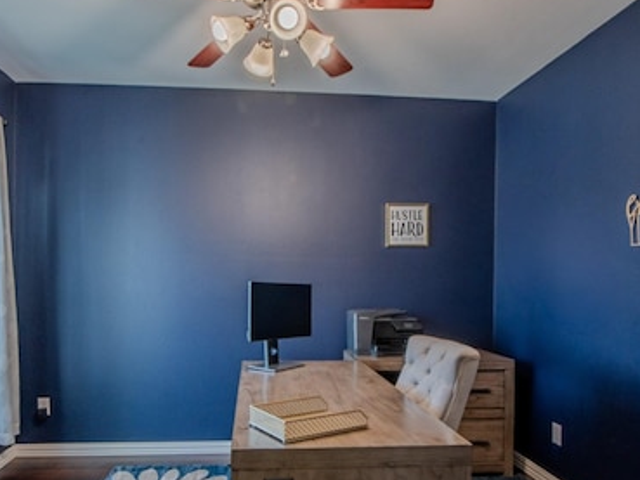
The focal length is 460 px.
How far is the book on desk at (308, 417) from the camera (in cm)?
142.1
